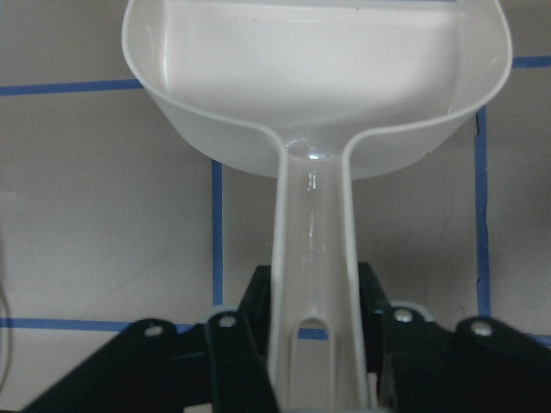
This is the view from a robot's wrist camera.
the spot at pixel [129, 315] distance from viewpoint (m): 0.37
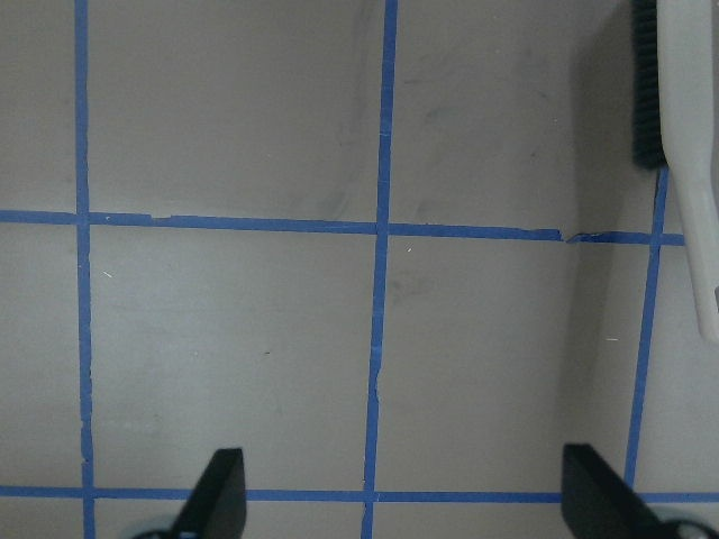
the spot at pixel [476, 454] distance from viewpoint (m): 0.47
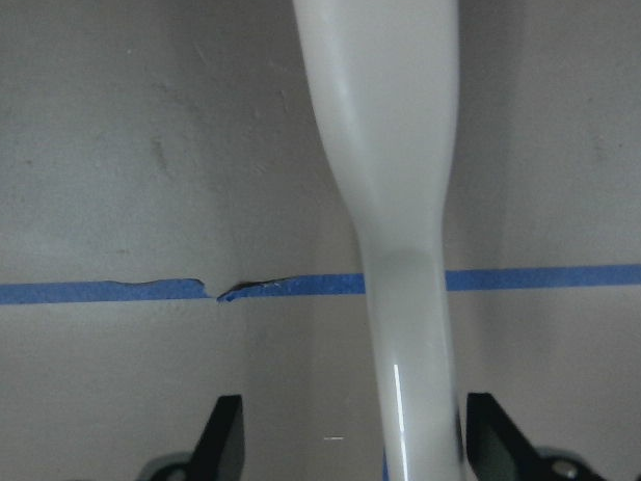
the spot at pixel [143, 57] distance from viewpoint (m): 0.16
